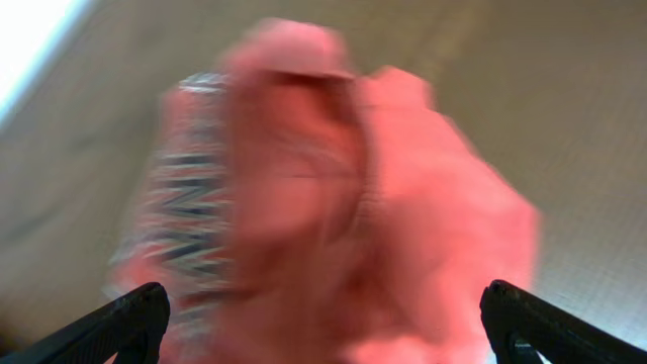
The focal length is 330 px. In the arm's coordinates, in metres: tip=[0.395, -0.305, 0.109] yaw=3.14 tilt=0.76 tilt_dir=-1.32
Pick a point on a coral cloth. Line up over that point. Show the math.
Coral cloth: pixel (331, 228)
Going straight down, the gripper lands at: (361, 288)
Gap right in the image ≈ -0.016 m
Gap up in the image ≈ 0.033 m
Image right, in the arm's axes = (cos(yaw), sin(yaw)) = (cos(3.14), sin(3.14)) = (-1.000, 0.002)
Image up, in the arm's axes = (-sin(yaw), cos(yaw)) = (-0.002, -1.000)
Move = gap right * image right + gap up * image up = -0.016 * (-1.000, 0.002) + 0.033 * (-0.002, -1.000) = (0.016, -0.033) m
New position = tip + move = (0.395, -0.305) + (0.016, -0.033) = (0.411, -0.338) m
Distance to move = sqrt(0.016^2 + (-0.033)^2) = 0.037 m
Lined up to begin with (within 0.02 m)? 0.037 >= 0.02, so no
